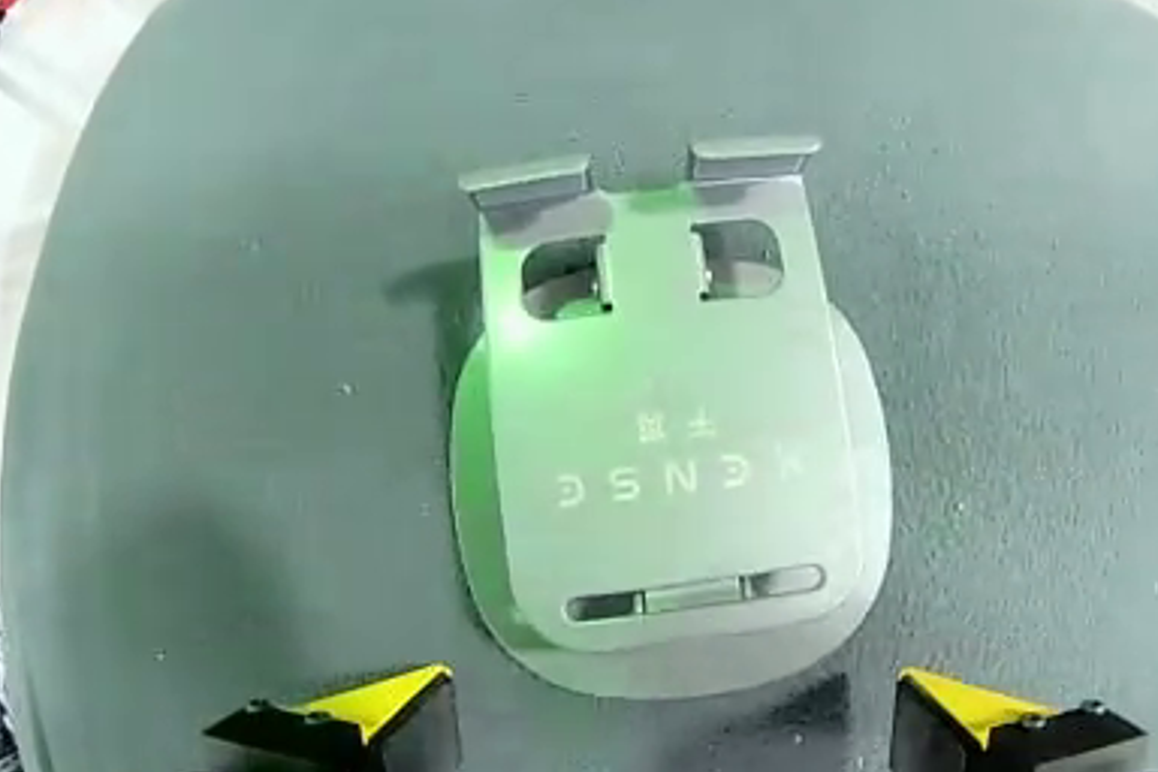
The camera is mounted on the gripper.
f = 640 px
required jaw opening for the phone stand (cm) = 8.4
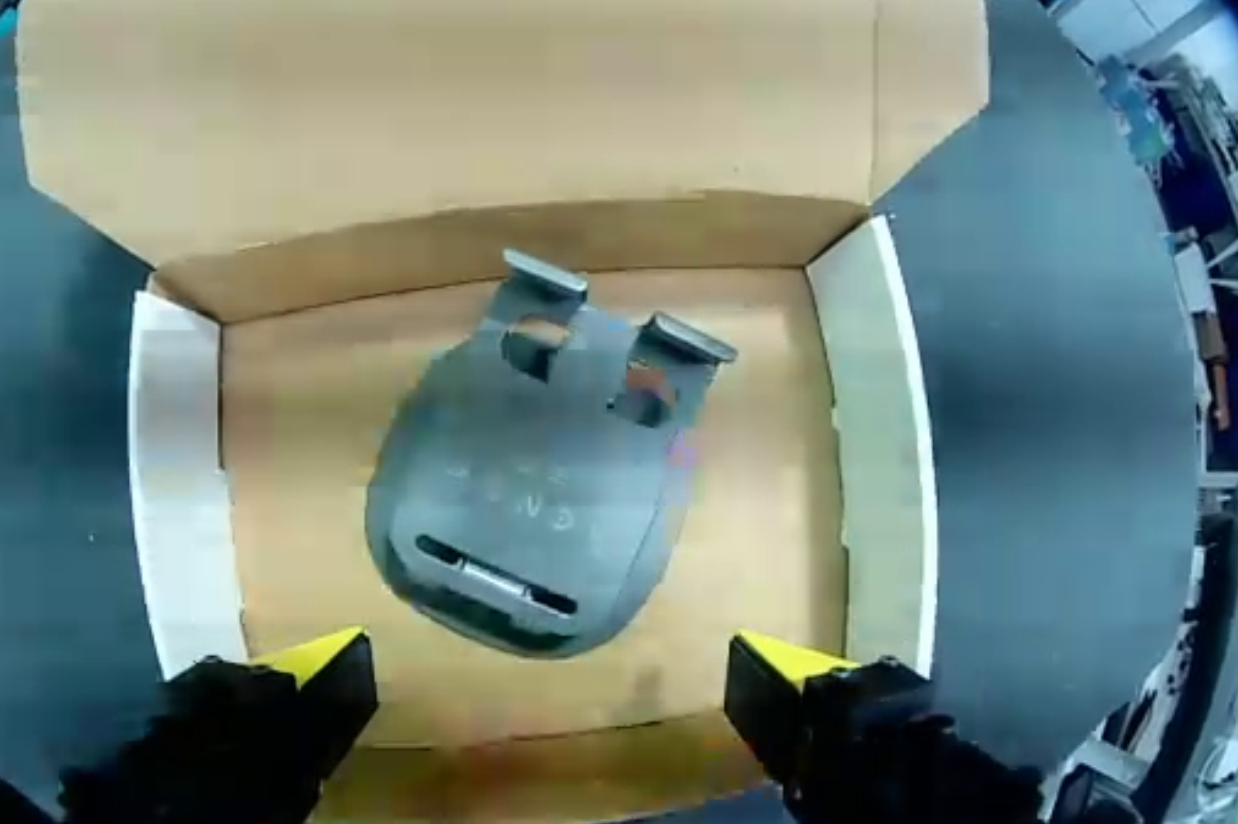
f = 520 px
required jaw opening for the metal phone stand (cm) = 7.8
